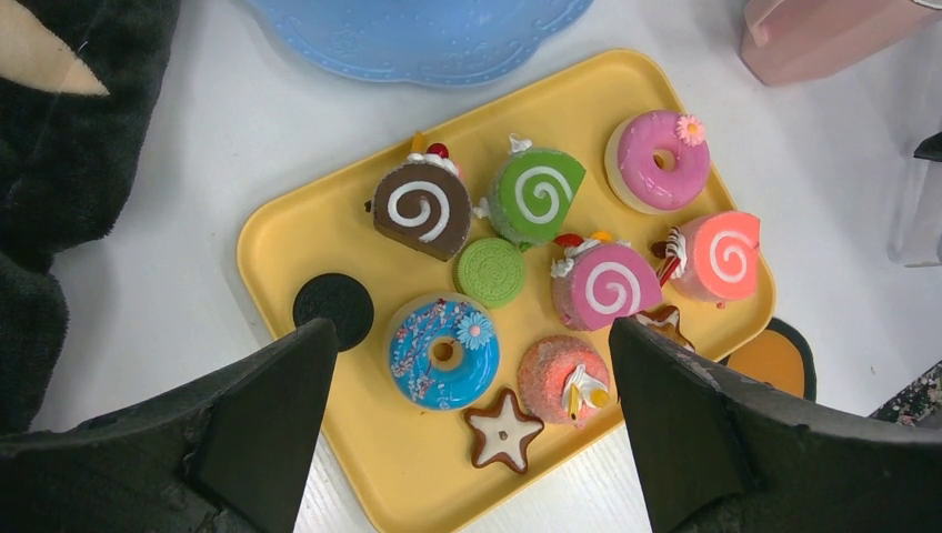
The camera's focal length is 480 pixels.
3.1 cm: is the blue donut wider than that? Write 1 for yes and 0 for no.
1

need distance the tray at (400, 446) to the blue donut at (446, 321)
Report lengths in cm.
8.4

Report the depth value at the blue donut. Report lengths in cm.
26.7

